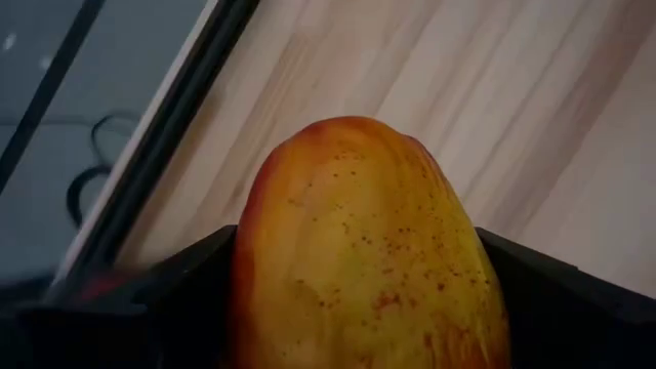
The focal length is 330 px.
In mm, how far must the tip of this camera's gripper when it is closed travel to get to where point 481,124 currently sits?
186

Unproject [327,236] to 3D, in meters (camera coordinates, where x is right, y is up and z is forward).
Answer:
(-0.001, -0.010, 0.070)

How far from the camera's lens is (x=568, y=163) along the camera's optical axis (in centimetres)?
24.2

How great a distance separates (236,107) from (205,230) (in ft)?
0.340

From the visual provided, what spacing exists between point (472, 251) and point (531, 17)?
249mm

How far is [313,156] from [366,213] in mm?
20

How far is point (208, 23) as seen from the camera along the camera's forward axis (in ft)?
0.842

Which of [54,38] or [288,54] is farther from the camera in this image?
[54,38]

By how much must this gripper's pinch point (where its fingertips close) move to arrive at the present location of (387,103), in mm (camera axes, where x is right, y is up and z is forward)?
(35, 84, 147)

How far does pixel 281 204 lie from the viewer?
0.077 m

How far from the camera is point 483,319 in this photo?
0.230 feet

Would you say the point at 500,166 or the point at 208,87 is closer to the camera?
the point at 500,166

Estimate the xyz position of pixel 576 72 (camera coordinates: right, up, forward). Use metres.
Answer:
(0.181, 0.085, 0.241)

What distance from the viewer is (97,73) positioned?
1373mm

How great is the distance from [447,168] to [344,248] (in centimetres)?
20.3

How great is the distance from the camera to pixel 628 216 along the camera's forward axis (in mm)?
237

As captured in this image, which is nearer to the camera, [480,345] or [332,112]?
[480,345]

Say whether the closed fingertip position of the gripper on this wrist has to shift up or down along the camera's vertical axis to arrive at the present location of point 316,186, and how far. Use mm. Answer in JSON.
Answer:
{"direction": "up", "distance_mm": 19}

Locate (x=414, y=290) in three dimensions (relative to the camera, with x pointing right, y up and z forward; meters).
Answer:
(0.017, -0.021, 0.067)

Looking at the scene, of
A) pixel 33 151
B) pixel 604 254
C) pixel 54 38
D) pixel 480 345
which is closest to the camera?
pixel 480 345

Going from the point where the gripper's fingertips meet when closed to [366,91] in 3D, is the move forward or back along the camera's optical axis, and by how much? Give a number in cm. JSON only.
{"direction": "forward", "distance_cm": 14.9}

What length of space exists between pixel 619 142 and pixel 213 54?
12.19 inches

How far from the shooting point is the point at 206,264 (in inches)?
3.09

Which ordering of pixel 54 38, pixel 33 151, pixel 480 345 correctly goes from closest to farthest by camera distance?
pixel 480 345 < pixel 54 38 < pixel 33 151

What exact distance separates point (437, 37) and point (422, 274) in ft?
0.774

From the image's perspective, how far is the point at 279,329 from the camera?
0.220 feet

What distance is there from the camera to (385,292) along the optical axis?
6.6 centimetres
